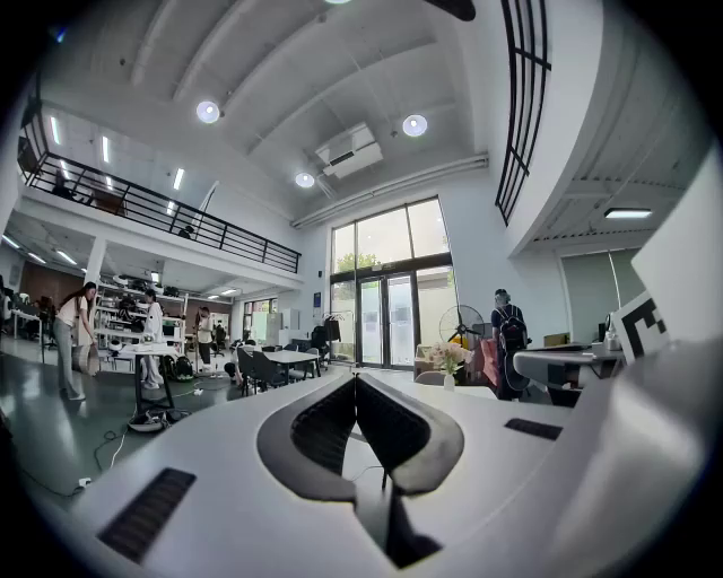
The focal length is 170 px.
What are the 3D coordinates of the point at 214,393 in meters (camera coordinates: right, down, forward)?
(-2.334, 1.695, 1.990)

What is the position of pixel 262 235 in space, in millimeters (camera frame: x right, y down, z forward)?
(-2938, -1644, 4694)

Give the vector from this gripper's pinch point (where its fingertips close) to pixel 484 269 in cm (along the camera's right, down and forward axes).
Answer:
(265.9, -47.2, 302.5)

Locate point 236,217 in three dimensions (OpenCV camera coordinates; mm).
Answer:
(-3421, -2015, 3977)

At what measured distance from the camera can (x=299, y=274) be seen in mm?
5531

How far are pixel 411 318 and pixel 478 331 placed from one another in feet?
5.527

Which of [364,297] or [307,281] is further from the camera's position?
[307,281]

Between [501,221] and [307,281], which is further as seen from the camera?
[307,281]

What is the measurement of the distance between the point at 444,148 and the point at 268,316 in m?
7.822

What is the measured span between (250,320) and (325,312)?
14.397 ft

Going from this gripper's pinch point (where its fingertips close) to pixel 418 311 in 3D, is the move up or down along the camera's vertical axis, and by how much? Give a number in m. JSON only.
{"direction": "down", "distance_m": 0.487}

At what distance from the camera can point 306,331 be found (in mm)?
5183

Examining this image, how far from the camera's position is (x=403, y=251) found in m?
4.444

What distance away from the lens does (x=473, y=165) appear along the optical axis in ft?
10.506

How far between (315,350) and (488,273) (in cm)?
369.8

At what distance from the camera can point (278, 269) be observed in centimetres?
479.0

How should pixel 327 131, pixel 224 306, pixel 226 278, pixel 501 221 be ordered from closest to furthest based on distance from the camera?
pixel 501 221, pixel 327 131, pixel 226 278, pixel 224 306

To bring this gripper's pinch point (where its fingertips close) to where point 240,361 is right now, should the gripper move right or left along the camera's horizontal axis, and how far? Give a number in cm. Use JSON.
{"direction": "left", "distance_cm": 175.6}

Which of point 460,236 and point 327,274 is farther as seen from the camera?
point 327,274

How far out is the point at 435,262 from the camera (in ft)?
12.976

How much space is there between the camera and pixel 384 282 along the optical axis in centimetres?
454.2

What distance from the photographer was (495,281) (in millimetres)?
2972

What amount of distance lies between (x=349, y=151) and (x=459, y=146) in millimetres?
3204

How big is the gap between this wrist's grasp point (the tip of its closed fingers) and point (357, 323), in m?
4.667

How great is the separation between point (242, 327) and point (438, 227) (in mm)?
8405

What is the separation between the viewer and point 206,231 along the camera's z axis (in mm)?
3308

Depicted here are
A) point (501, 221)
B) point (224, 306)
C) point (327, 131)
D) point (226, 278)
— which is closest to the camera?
point (501, 221)
